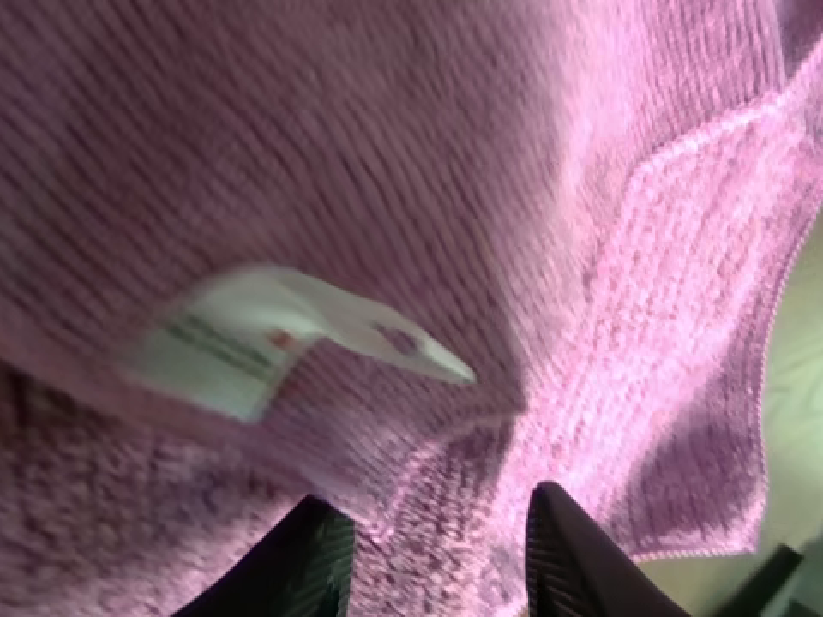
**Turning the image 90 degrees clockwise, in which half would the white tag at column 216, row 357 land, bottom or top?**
Top.

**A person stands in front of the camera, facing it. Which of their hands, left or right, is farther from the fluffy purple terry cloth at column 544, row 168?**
Right.

